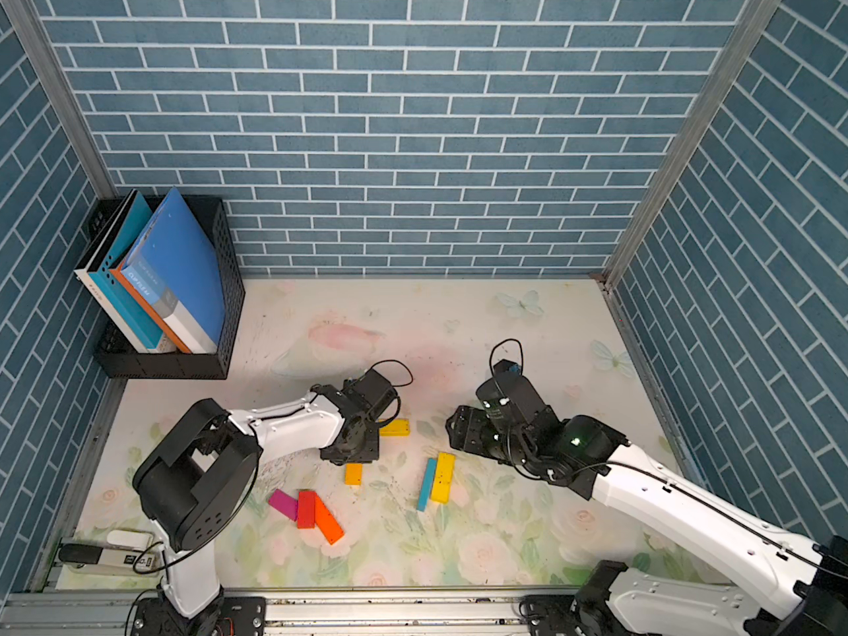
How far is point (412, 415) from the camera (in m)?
0.99
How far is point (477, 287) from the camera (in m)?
1.24
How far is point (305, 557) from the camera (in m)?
0.82
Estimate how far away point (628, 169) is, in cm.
104.4
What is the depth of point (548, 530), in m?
0.85
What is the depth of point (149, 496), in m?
0.50
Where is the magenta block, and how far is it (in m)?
(278, 501), 0.872 m
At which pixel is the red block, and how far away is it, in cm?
(307, 512), 84.3 cm
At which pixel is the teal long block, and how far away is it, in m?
(429, 476), 0.878 m
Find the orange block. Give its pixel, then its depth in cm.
(326, 523), 85.1 cm
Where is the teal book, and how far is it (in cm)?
(96, 270), 81.4 cm
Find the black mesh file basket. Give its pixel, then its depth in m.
(116, 352), 1.053 m
